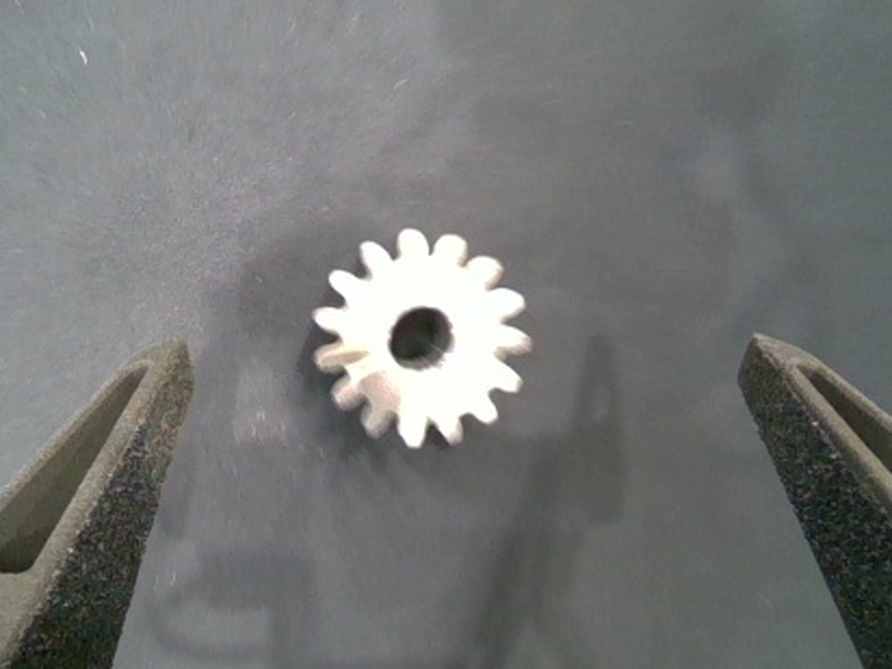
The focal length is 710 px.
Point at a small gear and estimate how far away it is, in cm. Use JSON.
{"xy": [423, 345], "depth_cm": 17.7}
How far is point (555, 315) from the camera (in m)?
0.20
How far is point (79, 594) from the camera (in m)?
0.08
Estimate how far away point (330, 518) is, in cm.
20.3
